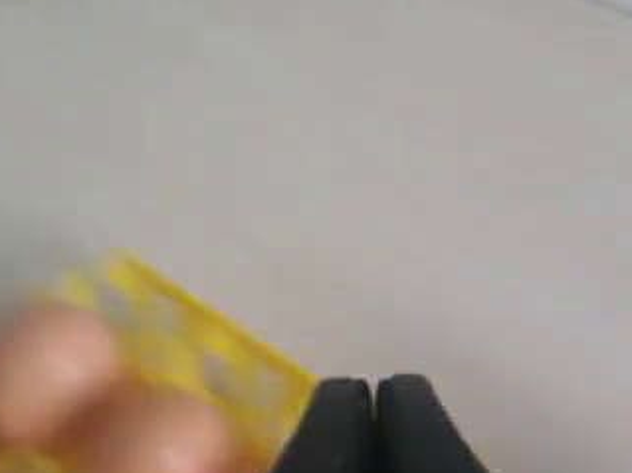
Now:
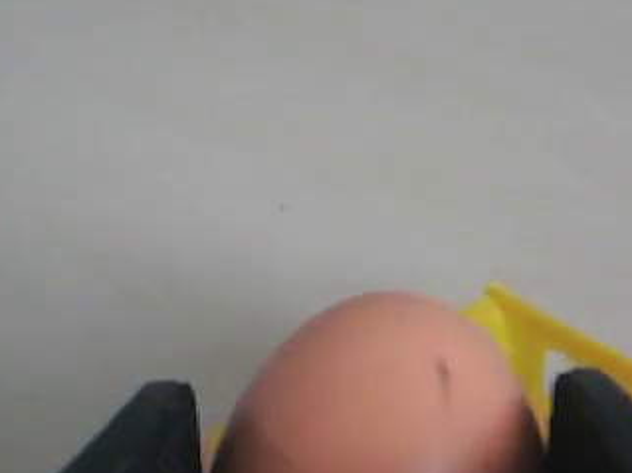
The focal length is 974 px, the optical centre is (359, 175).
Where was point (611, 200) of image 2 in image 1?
[247, 164]
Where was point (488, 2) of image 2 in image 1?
out of view
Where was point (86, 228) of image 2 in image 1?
out of view
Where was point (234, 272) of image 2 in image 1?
out of view
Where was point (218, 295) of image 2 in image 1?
out of view
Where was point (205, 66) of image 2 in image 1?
out of view
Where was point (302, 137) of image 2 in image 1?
out of view
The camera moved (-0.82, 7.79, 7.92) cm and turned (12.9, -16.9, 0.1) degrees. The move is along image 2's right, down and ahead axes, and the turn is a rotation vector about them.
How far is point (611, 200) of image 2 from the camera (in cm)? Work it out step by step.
Match in image 1: (247, 164)
Lens distortion: small
With the camera's turn undone = (247, 164) rotated by (-12.9, 16.9, -0.1) degrees = (539, 389)
Parallax in y = 389 - 200 = 189 px
Pixels from centre = 389 - 175 = 214 px
Depth = (focal length * move down - pixels from centre * move ahead) / parallax = (974 * 7.79 - 214 * 7.92) / 189 = (7587.46 - 1694.88) / 189 = 5892.58 / 189 = 31.2 cm
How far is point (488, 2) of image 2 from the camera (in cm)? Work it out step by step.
Match in image 1: out of view, so can't triangulate
Depth: about 42.5 cm
